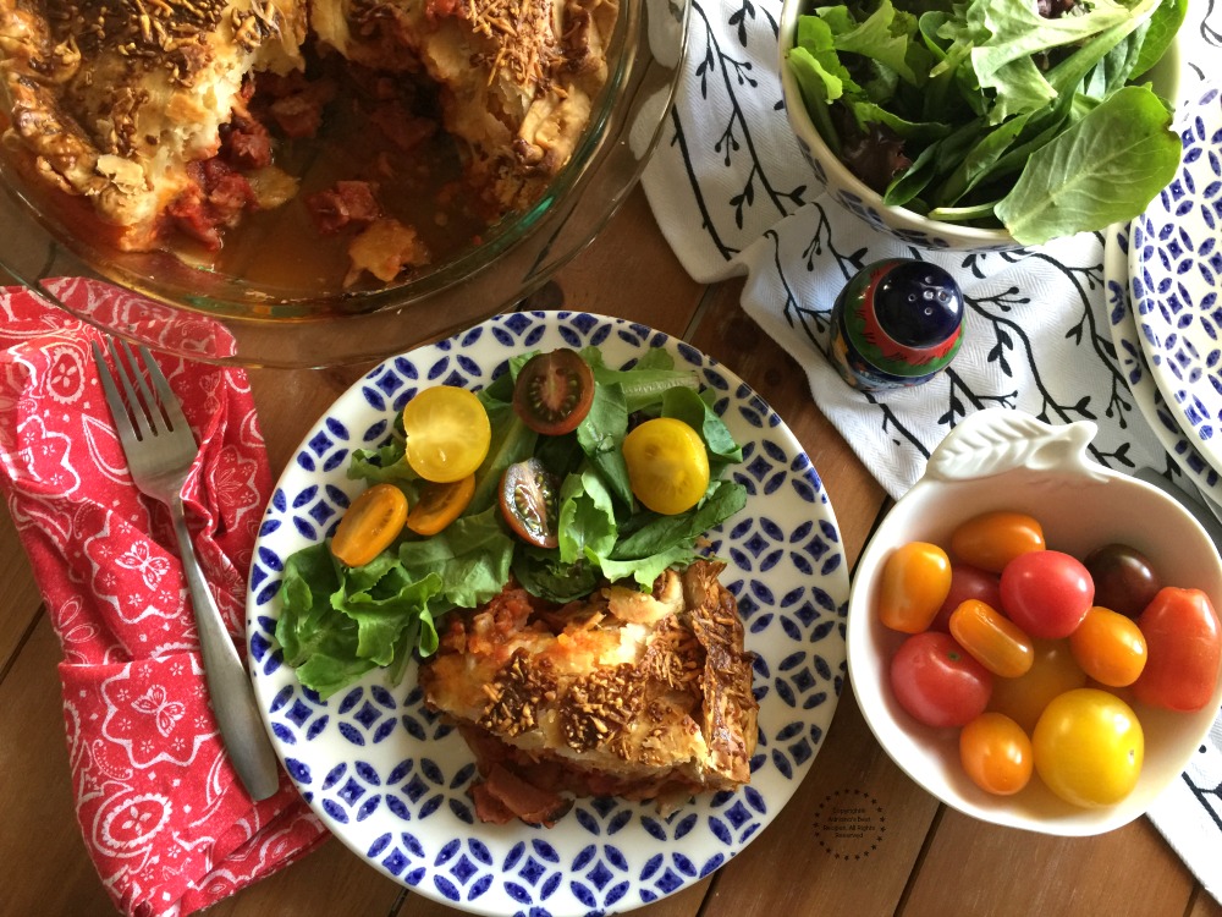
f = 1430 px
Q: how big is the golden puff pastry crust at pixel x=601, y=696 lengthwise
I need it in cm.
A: 10.9 cm
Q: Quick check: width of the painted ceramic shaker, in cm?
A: 4.5 cm
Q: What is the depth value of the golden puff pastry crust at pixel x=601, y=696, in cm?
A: 48.5 cm
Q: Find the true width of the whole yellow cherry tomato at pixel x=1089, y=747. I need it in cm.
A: 3.7 cm
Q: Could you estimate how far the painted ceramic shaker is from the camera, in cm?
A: 49.6 cm
